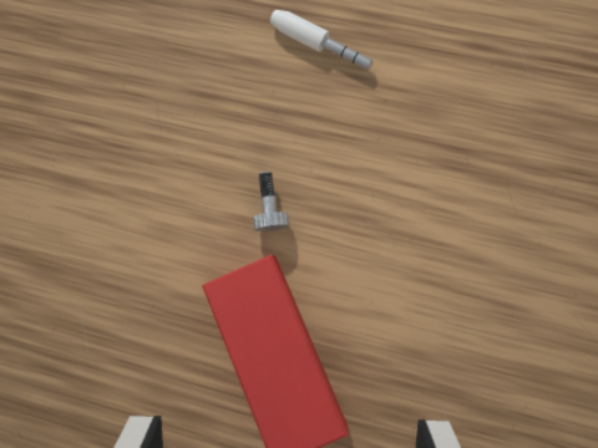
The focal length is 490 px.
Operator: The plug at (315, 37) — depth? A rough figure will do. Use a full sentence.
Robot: The camera sees the plug at (315, 37) at a depth of 27 cm.
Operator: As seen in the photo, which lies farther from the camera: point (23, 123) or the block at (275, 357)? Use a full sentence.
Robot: Between the block at (275, 357) and point (23, 123), the one that lies farther from the camera is point (23, 123).
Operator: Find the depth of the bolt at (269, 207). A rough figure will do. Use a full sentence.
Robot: Seen from the camera, the bolt at (269, 207) lies at a depth of 25 cm.
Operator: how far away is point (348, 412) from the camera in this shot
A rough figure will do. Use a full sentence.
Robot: The distance between the lens and point (348, 412) is 25 cm.
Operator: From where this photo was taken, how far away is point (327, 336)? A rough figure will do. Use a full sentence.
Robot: The camera's distance to point (327, 336) comes out to 26 cm.
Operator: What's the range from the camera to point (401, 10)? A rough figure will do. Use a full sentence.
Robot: The camera is separated from point (401, 10) by 28 cm.
